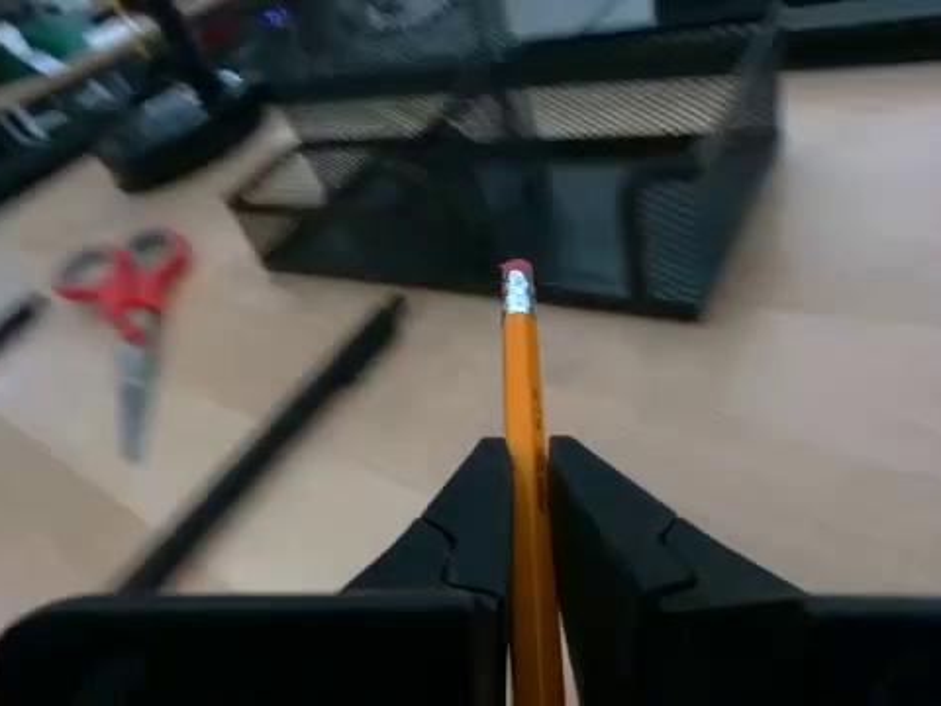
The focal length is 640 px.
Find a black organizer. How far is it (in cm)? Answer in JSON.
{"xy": [569, 153], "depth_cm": 28.8}
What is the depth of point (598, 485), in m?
0.09
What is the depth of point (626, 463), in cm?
16.3
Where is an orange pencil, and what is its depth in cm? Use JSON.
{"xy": [534, 605], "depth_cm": 8.0}
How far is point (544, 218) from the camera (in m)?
0.26
